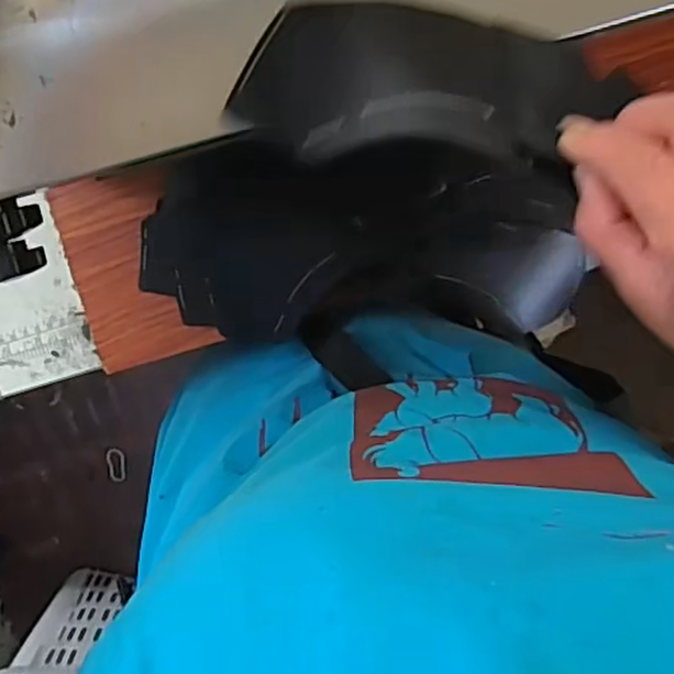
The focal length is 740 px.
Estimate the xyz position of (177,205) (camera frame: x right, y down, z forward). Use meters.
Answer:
(-0.112, -0.094, 0.504)

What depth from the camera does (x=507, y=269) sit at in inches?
20.18

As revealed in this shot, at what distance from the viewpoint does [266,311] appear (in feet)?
1.670

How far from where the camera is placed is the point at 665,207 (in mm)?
250

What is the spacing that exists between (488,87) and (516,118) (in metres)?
0.019

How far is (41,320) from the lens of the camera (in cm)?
55.1

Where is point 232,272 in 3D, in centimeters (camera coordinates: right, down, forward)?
(-7.3, -4.7, 50.7)

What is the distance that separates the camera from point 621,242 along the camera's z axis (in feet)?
0.922

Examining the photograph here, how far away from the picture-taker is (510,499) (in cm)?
24.3

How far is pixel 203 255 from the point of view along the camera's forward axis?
0.506 metres

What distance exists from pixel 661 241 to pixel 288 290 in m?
0.283

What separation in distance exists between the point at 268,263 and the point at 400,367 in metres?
0.125

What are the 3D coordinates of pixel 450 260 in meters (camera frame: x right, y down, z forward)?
(0.075, -0.055, 0.507)

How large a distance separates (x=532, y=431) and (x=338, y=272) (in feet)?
0.700

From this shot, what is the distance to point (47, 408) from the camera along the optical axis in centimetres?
128.0

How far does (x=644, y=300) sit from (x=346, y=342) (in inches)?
8.07

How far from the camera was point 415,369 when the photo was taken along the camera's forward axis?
434 millimetres

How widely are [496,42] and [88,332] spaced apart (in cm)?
37.1
